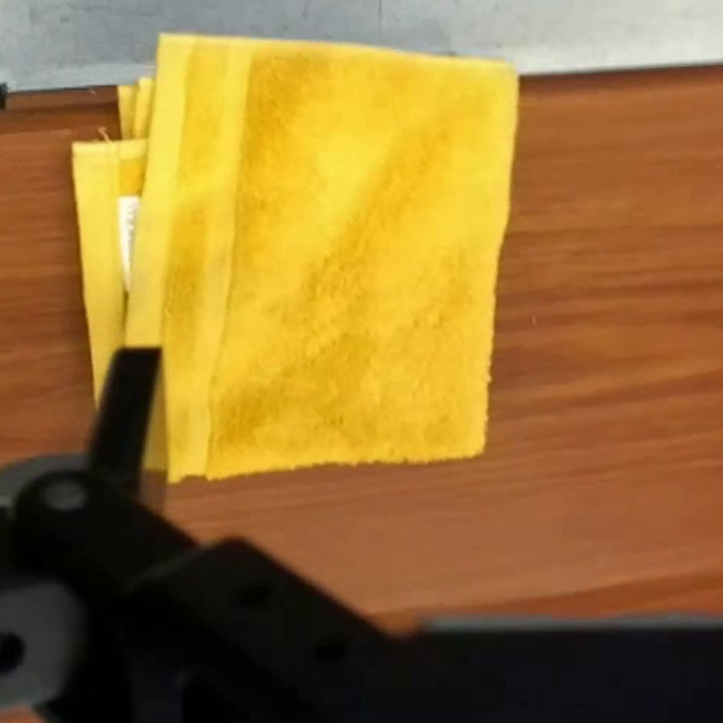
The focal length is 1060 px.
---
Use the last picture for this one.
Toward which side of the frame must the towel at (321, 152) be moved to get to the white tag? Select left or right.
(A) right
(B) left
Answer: (B) left
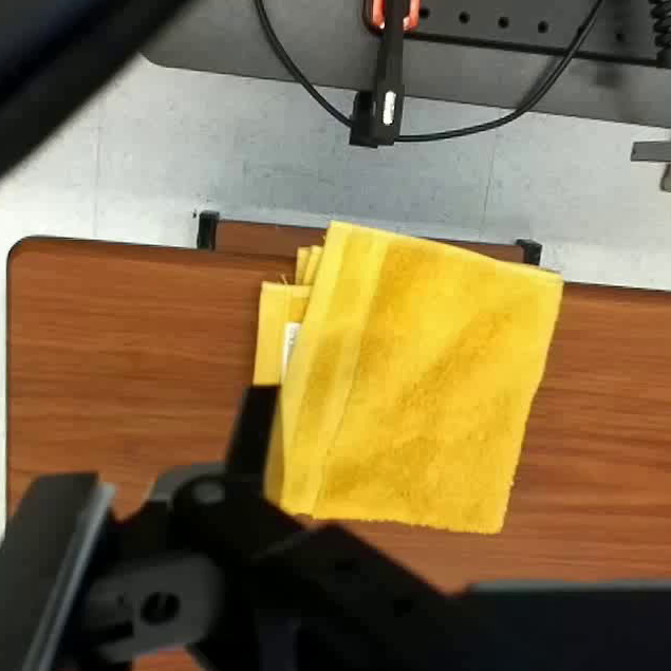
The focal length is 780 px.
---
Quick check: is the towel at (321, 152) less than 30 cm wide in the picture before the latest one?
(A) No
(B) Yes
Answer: (B) Yes
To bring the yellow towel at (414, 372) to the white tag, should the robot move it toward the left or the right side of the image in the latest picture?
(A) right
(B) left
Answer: (B) left
